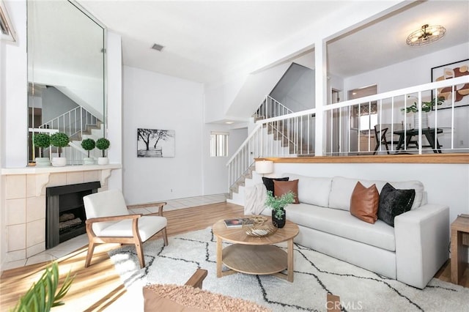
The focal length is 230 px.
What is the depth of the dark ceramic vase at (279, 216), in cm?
241.2
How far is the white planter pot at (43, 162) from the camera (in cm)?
289.6
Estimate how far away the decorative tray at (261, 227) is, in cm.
230.5
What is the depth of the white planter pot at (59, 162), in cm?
305.7
